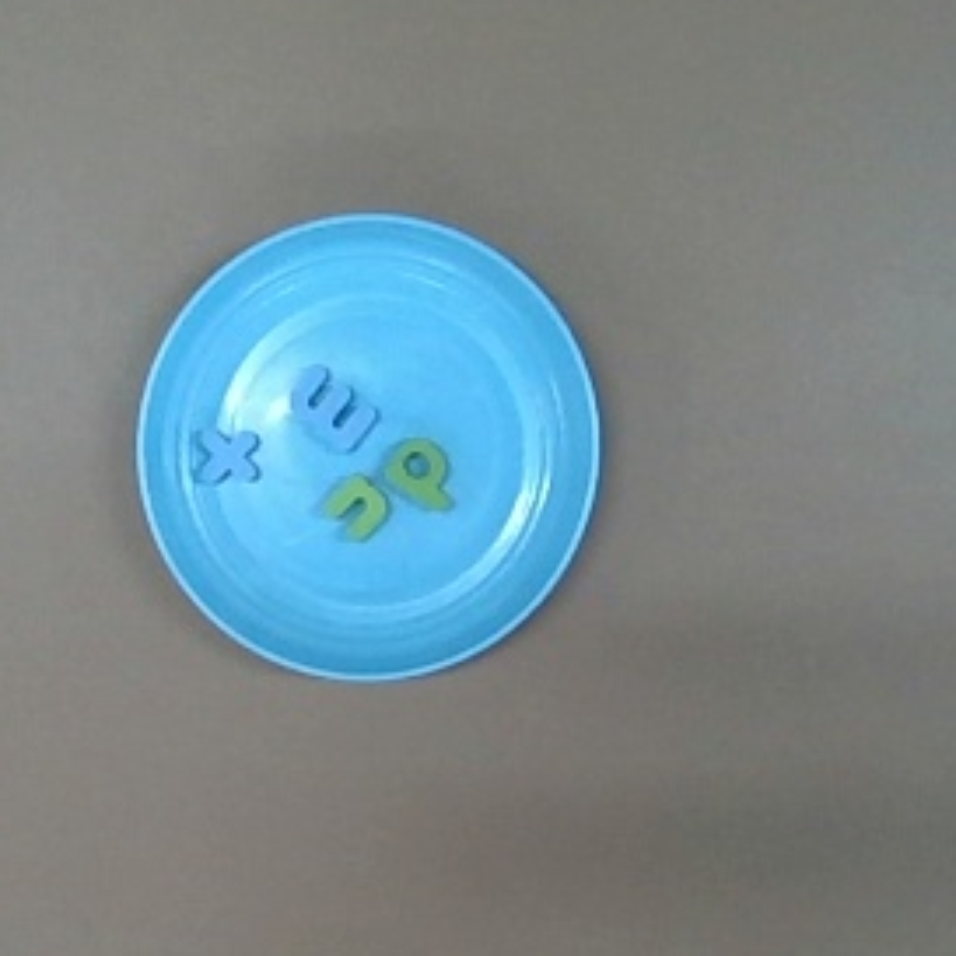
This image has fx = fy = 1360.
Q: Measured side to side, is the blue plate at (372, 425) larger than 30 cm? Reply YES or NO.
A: NO
